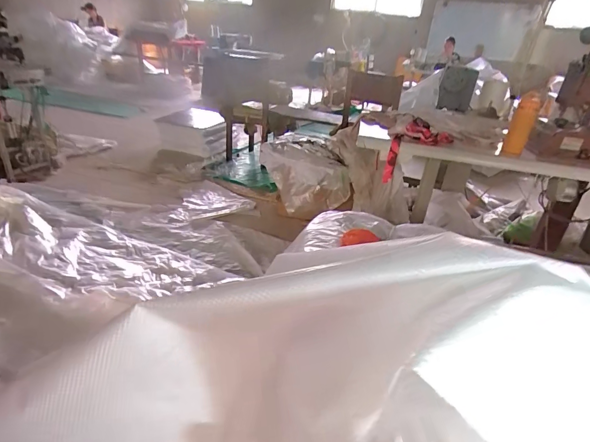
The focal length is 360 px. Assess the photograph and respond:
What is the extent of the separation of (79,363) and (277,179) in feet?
6.299

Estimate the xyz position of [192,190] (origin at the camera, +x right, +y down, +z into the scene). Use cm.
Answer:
(-74.7, -22.1, 262.8)

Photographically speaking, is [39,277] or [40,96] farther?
[40,96]

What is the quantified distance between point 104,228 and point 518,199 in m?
2.380

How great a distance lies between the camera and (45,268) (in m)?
1.481

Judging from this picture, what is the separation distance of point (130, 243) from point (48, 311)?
0.565m

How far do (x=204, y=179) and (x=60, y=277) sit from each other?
1532mm

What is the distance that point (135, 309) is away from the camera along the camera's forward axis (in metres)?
0.245

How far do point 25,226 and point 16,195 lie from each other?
11.00 inches

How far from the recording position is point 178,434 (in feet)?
0.911

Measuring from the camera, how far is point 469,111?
2.004m

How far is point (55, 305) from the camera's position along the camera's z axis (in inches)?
51.90

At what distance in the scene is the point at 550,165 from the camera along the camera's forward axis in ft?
4.179

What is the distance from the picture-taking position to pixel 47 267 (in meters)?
1.500

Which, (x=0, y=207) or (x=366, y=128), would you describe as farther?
(x=0, y=207)

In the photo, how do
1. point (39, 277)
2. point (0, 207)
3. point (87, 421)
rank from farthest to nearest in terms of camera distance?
1. point (0, 207)
2. point (39, 277)
3. point (87, 421)

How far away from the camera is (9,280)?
1387mm

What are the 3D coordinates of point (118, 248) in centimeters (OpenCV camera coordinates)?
(-85.4, 13.4, 175.0)

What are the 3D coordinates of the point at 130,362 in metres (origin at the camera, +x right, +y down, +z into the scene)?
(-0.117, 0.101, 0.258)

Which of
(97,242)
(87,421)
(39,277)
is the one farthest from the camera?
(97,242)

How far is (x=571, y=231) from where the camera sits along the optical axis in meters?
1.674

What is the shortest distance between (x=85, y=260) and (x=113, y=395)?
5.198 ft
